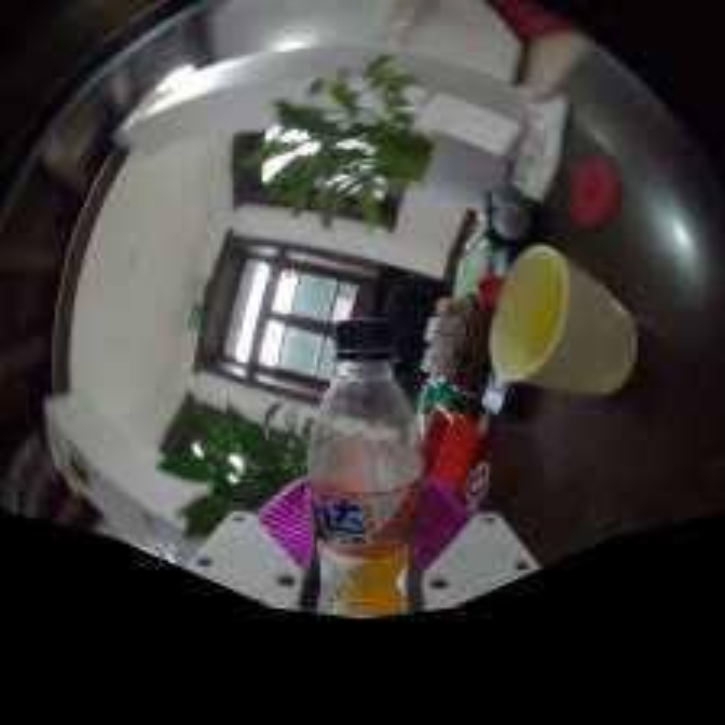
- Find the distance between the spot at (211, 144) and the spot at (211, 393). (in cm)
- 334.1cm
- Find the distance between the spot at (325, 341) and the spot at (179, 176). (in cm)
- 290.7cm
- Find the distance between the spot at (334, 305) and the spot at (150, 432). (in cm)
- 313.5cm
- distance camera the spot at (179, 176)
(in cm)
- 208.1cm
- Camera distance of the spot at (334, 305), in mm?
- 3710mm
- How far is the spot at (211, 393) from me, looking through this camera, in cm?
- 343.1cm
